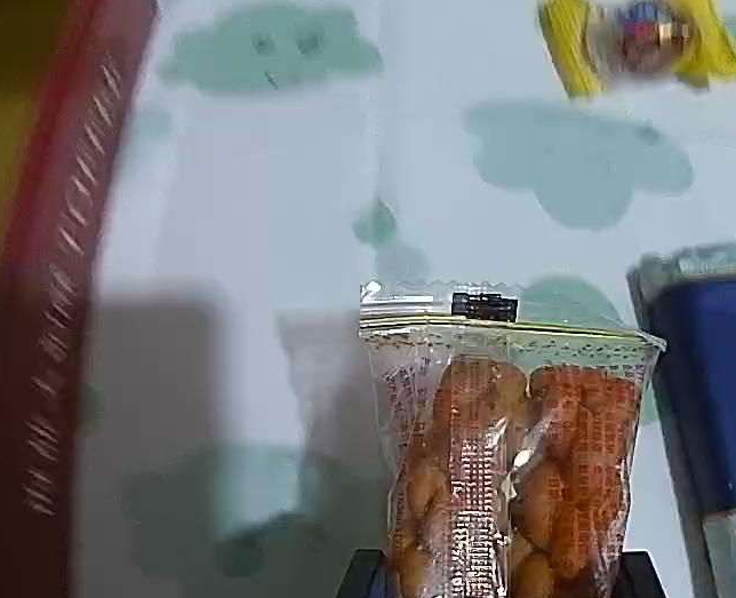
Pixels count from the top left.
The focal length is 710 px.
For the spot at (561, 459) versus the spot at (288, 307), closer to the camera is the spot at (561, 459).
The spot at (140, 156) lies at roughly 0.198 m from the camera.
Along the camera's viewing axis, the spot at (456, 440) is 0.116 m out.
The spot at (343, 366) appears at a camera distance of 0.171 m.
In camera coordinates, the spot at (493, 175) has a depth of 0.195 m.
